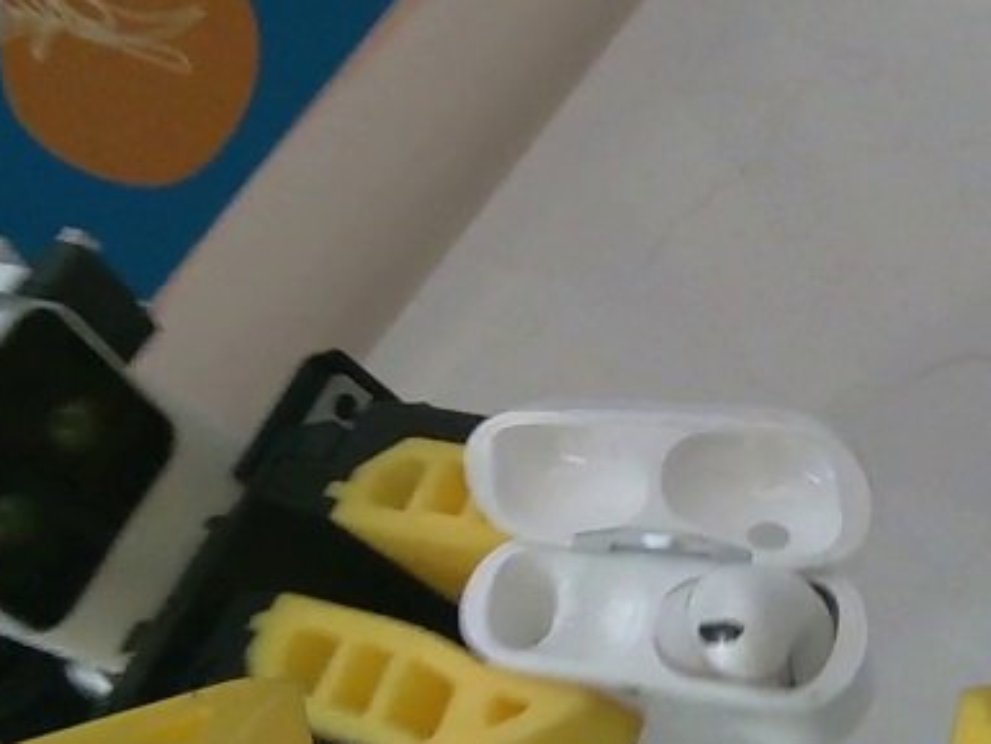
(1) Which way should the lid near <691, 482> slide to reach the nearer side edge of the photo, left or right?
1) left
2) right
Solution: 2) right
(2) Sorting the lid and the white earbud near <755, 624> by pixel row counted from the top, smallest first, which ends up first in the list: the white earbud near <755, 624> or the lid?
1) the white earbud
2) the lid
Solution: 2) the lid
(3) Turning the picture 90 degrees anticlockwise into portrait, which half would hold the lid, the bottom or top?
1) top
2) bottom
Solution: 1) top
